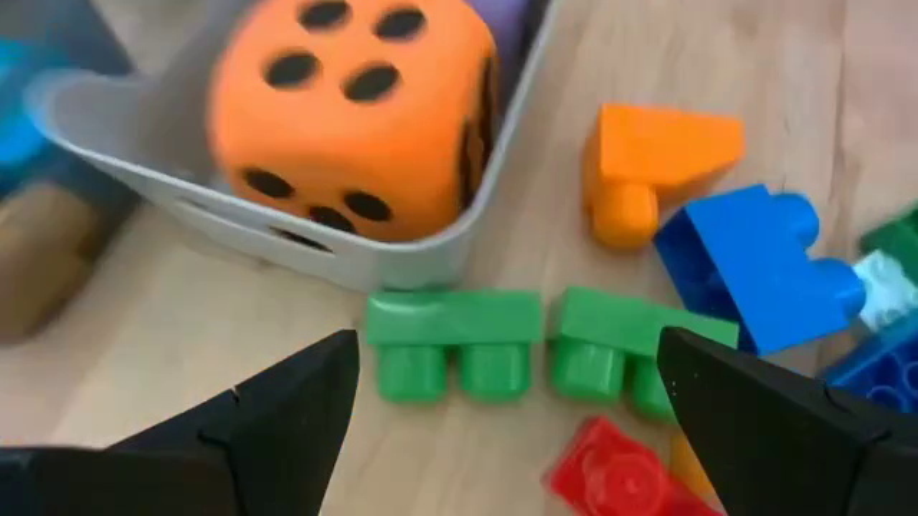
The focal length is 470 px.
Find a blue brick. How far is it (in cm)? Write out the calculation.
Location: (735, 241)
Edges: (710, 198), (804, 341)
Apparent size = sqrt((804 - 710)^2 + (341 - 198)^2) = 171 px
Physical size ≈ 6.3 cm
Distance = focal length * physical size / apparent size = 470 * 6.3 / 171 = 17.3 cm
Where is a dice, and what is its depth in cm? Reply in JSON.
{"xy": [355, 85], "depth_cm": 13.7}
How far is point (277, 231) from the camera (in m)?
0.147
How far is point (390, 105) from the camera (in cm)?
13.3
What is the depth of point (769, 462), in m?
0.073
